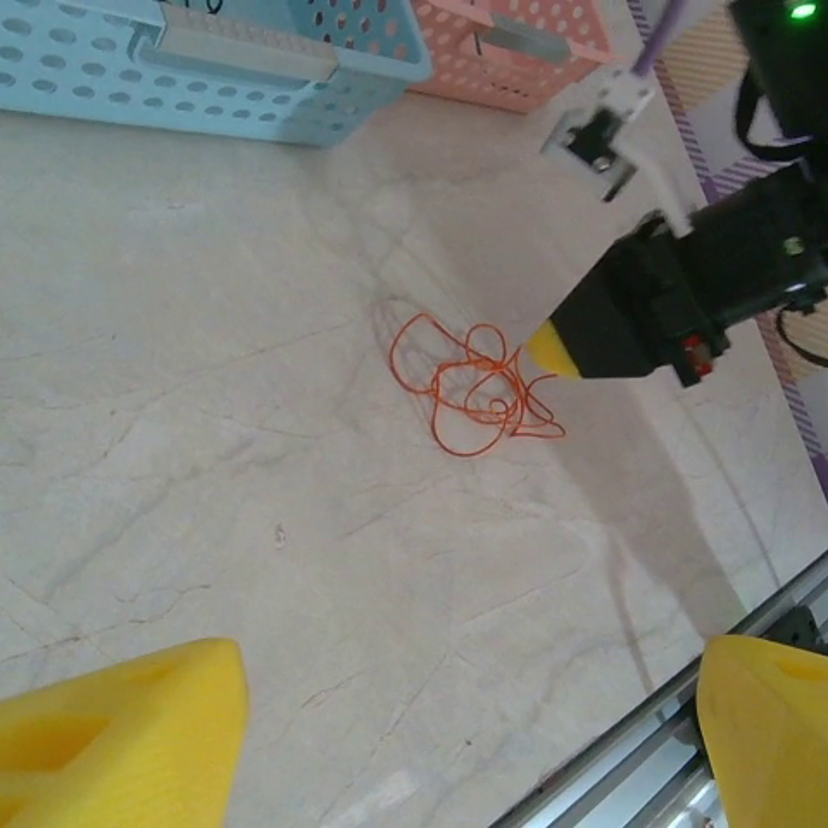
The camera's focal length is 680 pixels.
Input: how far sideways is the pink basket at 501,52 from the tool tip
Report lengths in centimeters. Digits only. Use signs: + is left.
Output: -2.3
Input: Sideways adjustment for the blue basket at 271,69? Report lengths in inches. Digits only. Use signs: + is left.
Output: 3.3
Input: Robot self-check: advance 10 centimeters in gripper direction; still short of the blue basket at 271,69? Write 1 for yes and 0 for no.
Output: 1
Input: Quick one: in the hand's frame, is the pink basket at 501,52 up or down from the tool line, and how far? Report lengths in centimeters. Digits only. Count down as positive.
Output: -9.3
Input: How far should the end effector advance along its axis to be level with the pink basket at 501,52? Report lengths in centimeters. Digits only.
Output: 43.4
